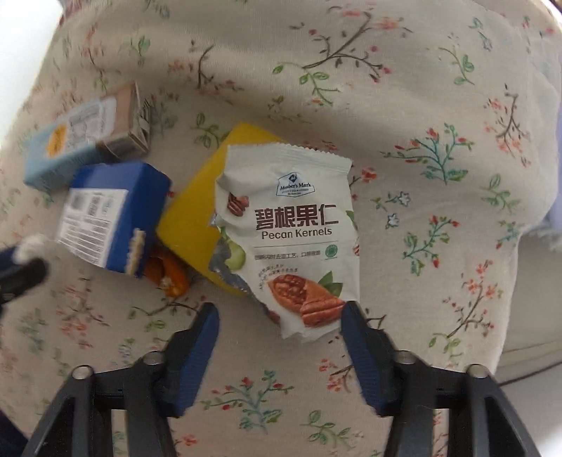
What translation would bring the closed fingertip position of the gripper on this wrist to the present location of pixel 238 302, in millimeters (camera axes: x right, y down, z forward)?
(-35, 15, 35)

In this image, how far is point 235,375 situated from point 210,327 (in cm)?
9.3

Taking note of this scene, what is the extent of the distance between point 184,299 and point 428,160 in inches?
8.43

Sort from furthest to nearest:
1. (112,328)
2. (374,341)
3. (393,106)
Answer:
(112,328) > (393,106) > (374,341)

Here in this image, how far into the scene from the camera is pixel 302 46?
3.71 inches

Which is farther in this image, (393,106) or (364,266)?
(364,266)

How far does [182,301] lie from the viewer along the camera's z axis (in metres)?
0.162

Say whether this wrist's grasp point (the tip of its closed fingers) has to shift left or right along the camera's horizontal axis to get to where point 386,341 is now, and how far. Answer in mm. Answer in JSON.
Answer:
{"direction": "right", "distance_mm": 41}

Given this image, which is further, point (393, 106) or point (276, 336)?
point (276, 336)

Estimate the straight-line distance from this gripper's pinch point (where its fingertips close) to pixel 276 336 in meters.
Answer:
0.051

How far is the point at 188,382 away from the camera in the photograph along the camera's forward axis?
6.2cm

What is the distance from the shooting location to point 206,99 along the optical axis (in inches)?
4.94

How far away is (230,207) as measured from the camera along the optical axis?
94mm

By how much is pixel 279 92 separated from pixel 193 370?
0.155 metres

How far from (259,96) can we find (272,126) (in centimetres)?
2.3

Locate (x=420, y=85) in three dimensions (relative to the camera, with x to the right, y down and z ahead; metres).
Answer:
(0.095, -0.102, 0.102)

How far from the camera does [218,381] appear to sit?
151mm

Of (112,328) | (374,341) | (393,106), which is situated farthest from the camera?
(112,328)

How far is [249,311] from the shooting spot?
0.534ft

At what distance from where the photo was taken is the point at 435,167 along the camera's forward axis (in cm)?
12.5

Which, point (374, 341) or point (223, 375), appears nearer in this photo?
point (374, 341)

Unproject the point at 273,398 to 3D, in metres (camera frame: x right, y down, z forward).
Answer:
(-0.007, 0.136, 0.148)

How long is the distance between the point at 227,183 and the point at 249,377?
0.151 metres

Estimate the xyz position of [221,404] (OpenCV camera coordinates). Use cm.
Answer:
(-5.3, 14.7, 14.6)

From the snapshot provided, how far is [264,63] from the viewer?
10.5 centimetres

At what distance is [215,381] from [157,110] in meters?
0.230

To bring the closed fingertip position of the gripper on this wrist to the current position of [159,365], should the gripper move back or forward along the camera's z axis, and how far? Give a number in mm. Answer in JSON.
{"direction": "back", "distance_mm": 71}
